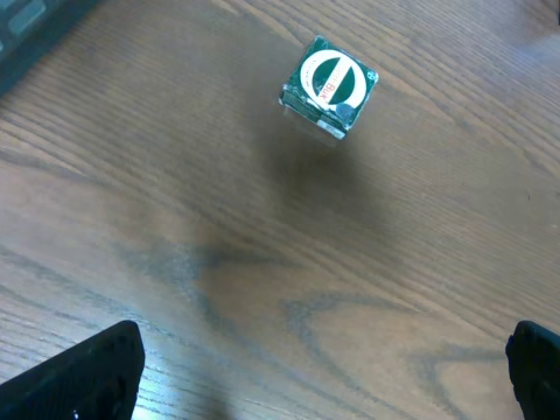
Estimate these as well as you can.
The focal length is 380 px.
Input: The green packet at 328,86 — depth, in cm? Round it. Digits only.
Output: 30
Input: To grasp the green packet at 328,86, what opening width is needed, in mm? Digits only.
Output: 61
